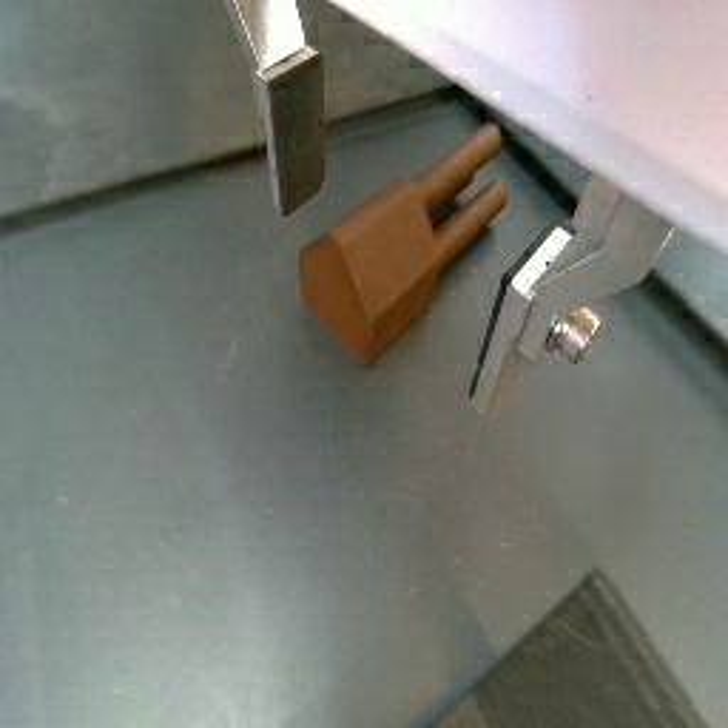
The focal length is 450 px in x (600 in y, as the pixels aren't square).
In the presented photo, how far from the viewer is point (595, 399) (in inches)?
6.76

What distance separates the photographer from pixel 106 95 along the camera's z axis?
20.2cm

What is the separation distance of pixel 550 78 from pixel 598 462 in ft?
0.40

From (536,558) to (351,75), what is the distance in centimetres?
20.5

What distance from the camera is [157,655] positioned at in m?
0.12

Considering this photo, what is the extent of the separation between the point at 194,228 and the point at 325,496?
0.392 feet

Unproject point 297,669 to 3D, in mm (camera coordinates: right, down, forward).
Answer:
(-16, 62, 121)

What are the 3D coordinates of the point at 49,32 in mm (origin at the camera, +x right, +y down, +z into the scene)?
(-133, -109, 192)

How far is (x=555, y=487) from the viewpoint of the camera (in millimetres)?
153

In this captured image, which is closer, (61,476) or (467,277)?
(61,476)

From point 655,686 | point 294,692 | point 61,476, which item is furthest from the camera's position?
point 61,476

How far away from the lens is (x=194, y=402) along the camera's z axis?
0.16 m

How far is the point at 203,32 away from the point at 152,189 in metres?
0.06

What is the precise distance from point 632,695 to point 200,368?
14.9 cm

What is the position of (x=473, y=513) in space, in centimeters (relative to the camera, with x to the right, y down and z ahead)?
(3.9, 3.6, 14.7)

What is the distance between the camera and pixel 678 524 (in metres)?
0.15

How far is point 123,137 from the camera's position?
0.678 ft

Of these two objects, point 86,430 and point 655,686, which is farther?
point 86,430

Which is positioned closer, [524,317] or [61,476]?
[524,317]

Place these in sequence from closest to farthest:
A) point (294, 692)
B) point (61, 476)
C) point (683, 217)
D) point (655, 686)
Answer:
point (683, 217), point (655, 686), point (294, 692), point (61, 476)

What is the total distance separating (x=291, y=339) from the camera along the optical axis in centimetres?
17.8

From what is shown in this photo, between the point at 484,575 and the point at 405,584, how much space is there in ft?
0.08

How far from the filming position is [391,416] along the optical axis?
0.535 feet
